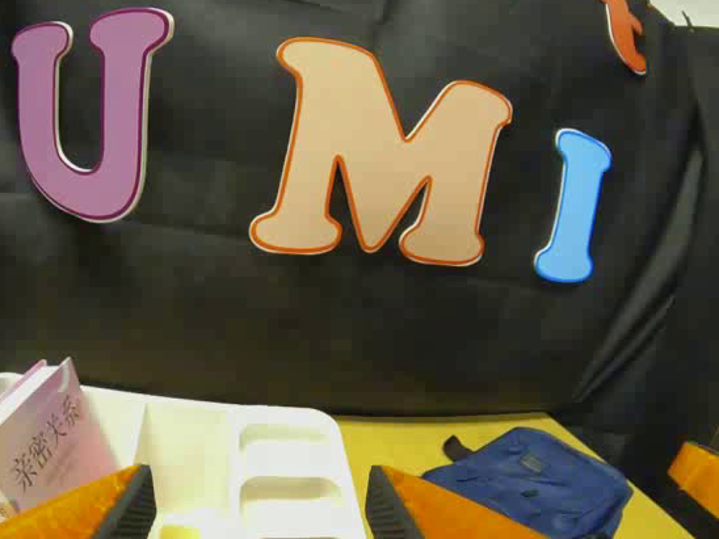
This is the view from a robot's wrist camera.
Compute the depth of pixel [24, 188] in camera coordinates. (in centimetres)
40.2 cm
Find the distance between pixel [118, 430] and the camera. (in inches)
12.9 in
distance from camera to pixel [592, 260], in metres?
0.690 m
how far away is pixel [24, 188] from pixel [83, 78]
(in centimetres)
18.0 cm
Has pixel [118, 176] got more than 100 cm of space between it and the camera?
No
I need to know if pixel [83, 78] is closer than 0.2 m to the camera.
No
